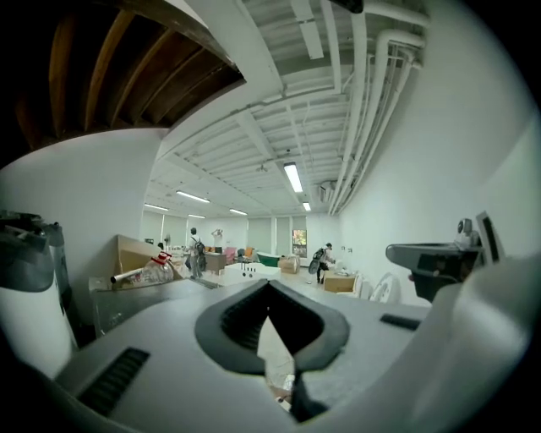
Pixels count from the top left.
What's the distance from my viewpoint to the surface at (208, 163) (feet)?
7.8
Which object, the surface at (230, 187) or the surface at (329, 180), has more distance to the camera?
surface at (230, 187)
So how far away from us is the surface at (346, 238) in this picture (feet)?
13.1
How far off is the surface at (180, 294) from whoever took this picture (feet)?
1.7
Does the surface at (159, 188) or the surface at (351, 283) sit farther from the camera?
surface at (159, 188)
